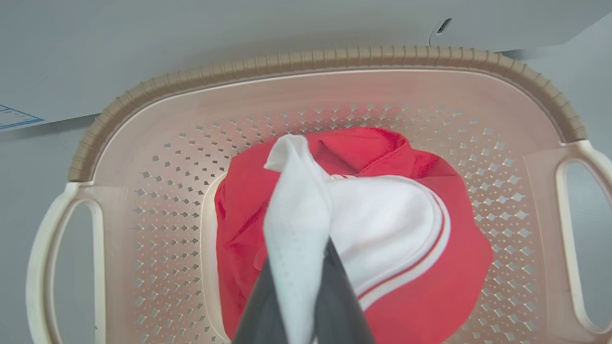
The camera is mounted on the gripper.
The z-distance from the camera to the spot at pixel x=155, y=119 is eighteen centimetres.
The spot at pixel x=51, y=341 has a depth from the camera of thirteen centimetres.
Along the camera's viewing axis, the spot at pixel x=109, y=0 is sixteen centimetres out.
